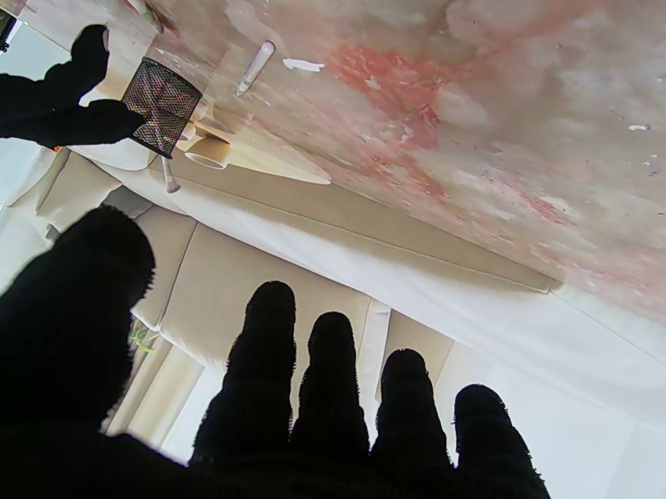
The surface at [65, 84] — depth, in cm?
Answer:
about 22.9 cm
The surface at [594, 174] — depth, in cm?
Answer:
about 20.3 cm
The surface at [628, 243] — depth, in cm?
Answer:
about 26.6 cm
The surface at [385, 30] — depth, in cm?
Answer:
about 17.3 cm
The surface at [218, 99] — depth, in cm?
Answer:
about 45.8 cm
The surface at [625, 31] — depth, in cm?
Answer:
about 11.6 cm
